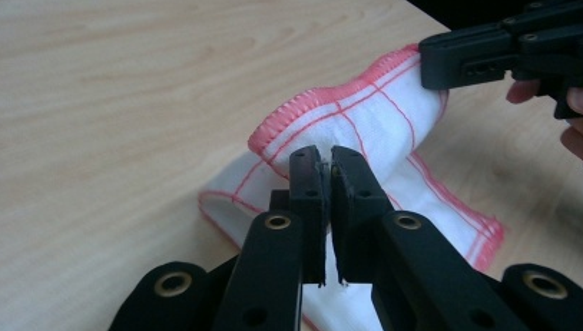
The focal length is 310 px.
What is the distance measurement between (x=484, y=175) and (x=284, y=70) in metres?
0.183

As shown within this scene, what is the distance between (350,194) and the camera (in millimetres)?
79

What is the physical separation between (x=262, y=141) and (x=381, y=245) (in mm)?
56

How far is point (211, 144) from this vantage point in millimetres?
199

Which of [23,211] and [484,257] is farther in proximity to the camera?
[484,257]

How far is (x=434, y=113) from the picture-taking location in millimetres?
169

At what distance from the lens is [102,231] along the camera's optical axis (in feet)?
0.496

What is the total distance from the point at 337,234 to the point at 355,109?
6.7 cm

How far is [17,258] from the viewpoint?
0.448ft

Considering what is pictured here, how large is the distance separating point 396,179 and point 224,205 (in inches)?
4.67

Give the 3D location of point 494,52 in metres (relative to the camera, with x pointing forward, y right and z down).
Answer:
(0.149, 0.099, -0.055)

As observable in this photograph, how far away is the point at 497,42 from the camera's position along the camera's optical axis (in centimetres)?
14.7

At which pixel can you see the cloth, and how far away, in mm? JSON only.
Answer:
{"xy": [364, 121], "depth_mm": 135}

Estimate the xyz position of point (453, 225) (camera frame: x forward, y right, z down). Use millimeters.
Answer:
(200, 105, 39)

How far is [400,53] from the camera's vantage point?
0.167 m

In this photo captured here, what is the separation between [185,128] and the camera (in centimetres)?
20.1

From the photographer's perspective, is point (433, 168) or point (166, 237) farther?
point (433, 168)

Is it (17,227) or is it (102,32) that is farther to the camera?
(102,32)
